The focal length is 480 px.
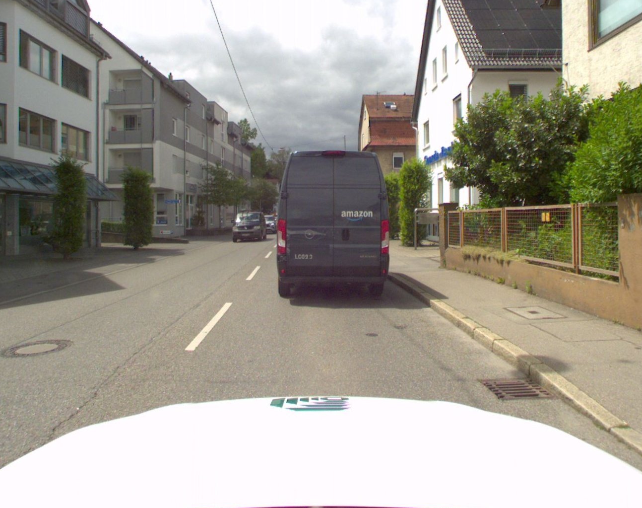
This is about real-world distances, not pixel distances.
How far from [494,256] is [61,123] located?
21092 mm

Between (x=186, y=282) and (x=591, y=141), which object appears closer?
(x=591, y=141)

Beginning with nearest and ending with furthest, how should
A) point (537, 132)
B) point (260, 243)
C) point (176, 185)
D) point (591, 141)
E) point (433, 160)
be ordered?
point (591, 141) → point (537, 132) → point (433, 160) → point (260, 243) → point (176, 185)

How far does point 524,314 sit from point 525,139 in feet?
13.5

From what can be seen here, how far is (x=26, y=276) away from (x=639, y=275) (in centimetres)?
1342

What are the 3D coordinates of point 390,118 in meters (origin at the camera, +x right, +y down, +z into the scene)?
(6.61, -12.99, 46.09)

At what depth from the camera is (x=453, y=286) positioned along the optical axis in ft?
31.1

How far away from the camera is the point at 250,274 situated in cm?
1262

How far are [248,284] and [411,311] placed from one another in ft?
14.0

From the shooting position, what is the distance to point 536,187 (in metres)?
9.90

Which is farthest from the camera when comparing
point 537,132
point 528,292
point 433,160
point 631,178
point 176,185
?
point 176,185

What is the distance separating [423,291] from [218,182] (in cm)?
3521

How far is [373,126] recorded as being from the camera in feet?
151

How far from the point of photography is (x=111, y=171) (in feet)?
112

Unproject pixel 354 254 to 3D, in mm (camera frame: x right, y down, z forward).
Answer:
(564, 3, 8417)

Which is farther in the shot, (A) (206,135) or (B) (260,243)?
(A) (206,135)

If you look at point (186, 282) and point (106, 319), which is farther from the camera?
point (186, 282)

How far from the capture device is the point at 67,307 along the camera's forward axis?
8.47 metres

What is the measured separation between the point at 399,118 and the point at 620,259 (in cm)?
4227

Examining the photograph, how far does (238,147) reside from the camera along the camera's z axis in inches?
2297

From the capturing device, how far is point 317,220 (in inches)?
329

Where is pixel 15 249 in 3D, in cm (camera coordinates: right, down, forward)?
(-1238, -19, 1898)

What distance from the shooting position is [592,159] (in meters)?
6.78
